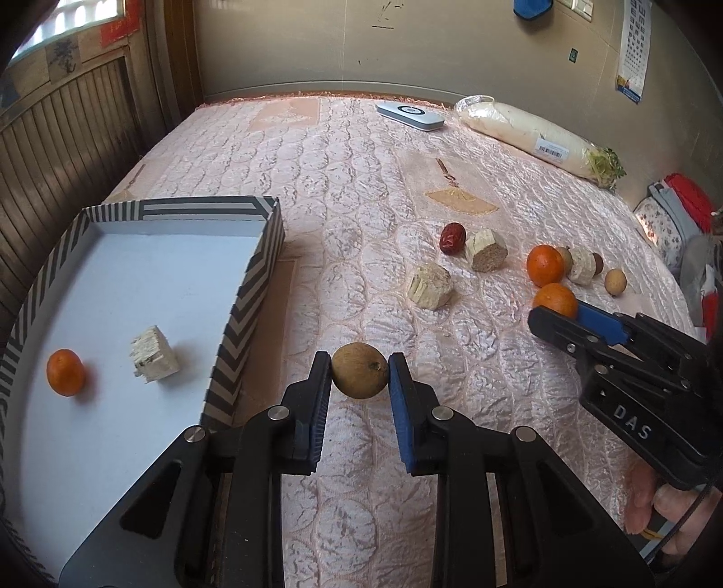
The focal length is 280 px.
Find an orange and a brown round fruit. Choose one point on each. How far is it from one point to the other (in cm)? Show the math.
Orange: at (556, 296), depth ≈ 14.1 cm
Brown round fruit: at (360, 370), depth ≈ 10.8 cm
Gap in the image plane ≈ 12.5 cm
Depth gap = 14.1 - 10.8 = 3.3 cm
Distance = √(gap in the image plane² + depth gap²) = √(12.5² + 3.3²) = 12.9 cm
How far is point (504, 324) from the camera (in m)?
0.167
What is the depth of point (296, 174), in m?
0.246
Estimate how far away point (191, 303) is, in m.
0.157
